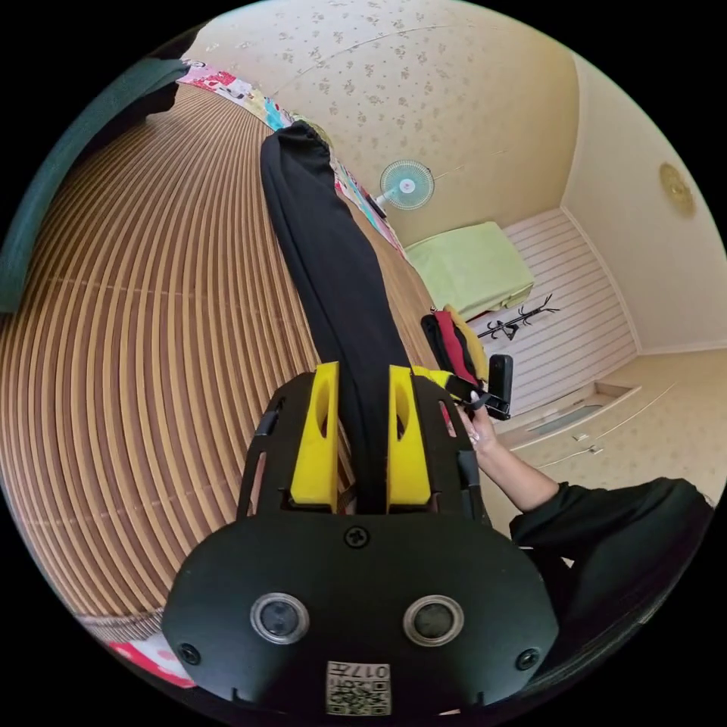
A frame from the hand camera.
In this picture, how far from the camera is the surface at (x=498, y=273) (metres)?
2.006m

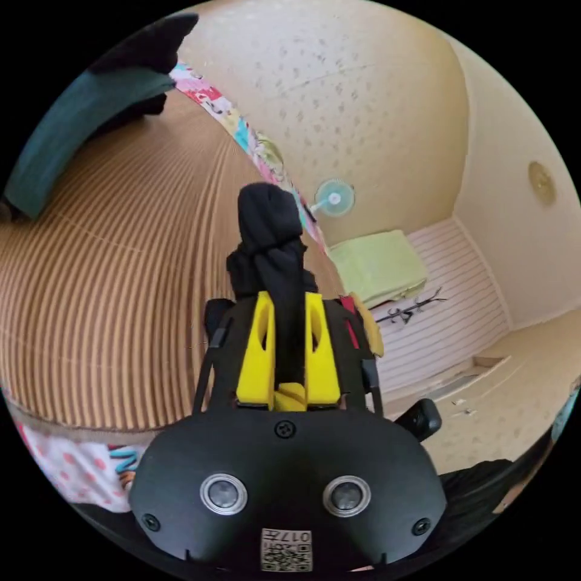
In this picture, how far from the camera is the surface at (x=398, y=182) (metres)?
1.639m

